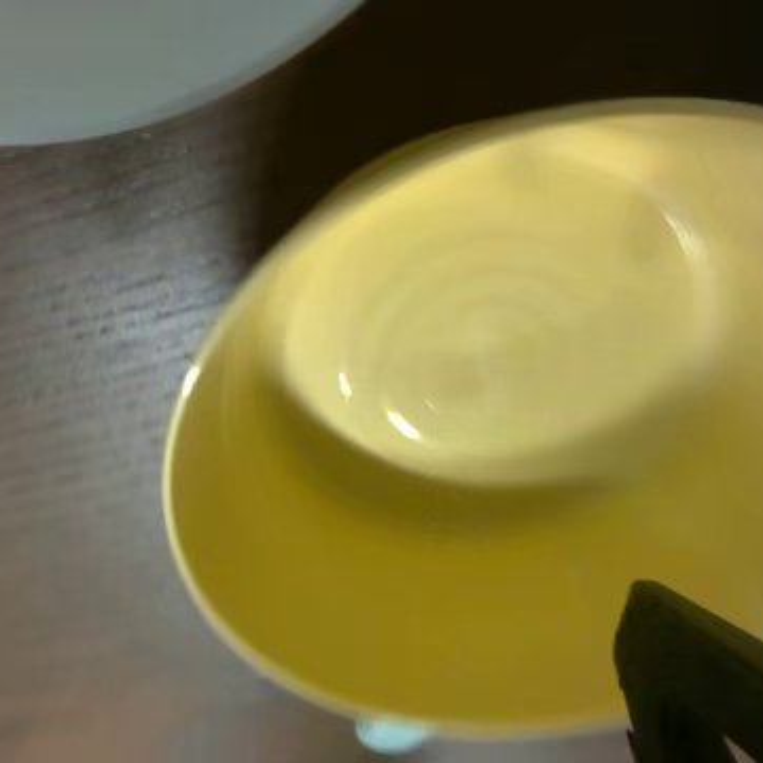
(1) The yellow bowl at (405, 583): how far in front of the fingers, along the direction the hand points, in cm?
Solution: 5 centimetres
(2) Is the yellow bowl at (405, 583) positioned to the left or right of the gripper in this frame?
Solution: right
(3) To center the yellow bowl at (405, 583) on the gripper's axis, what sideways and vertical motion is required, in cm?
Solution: 3 centimetres right / 3 centimetres down
